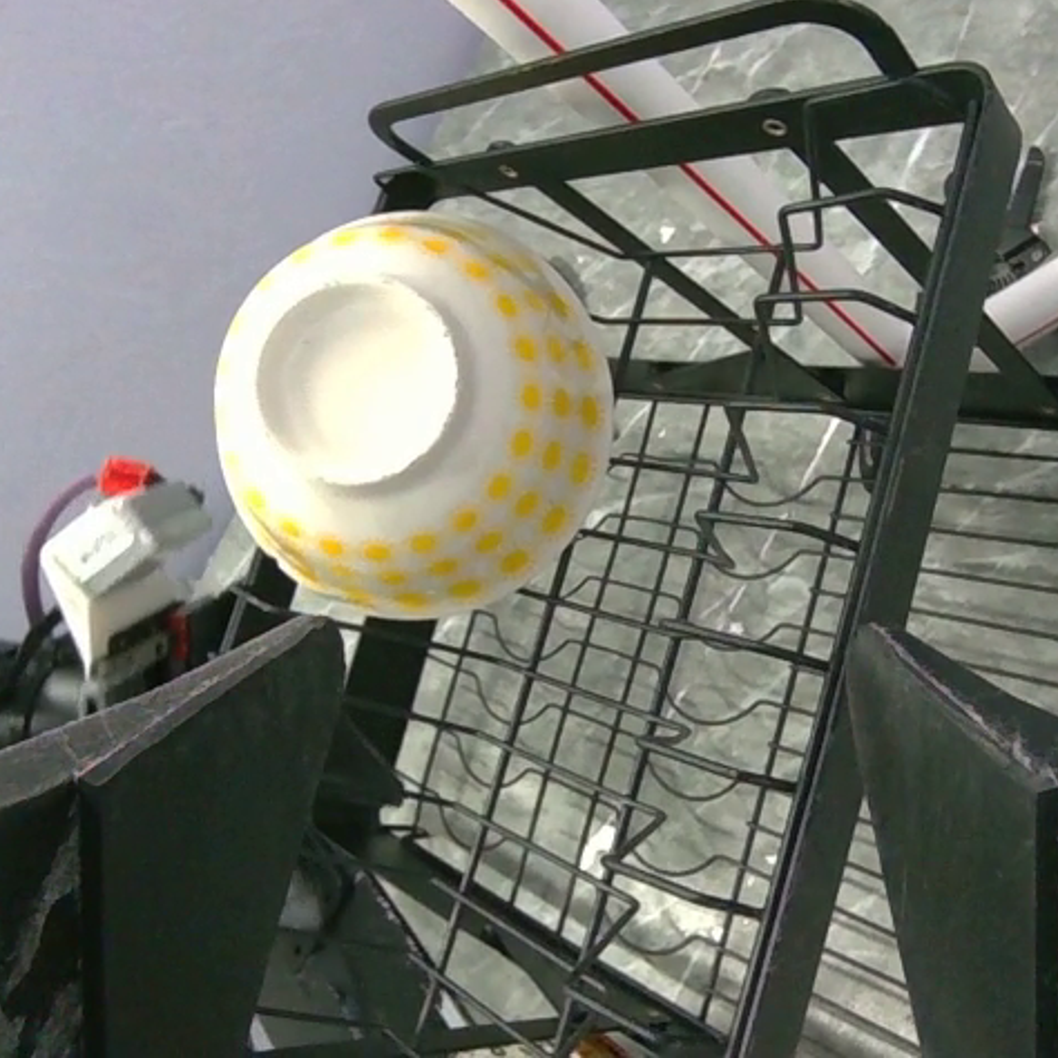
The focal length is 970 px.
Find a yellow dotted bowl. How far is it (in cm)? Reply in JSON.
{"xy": [414, 389], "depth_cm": 23.9}
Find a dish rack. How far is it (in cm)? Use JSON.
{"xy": [532, 878], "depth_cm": 51.9}
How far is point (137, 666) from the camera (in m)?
0.384
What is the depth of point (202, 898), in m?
0.102
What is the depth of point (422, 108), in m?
0.265
